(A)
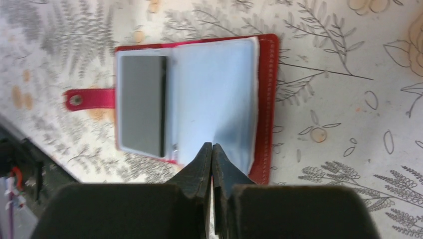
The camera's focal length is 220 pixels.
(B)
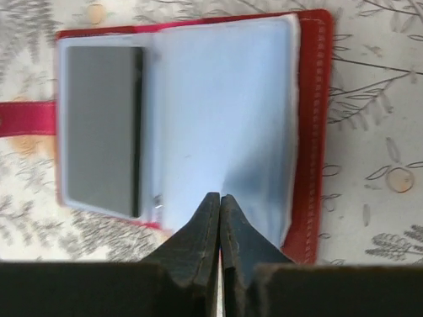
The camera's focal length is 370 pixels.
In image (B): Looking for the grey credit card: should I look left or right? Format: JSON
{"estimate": "left"}
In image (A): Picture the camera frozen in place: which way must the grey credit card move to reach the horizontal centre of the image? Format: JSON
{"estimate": "right"}
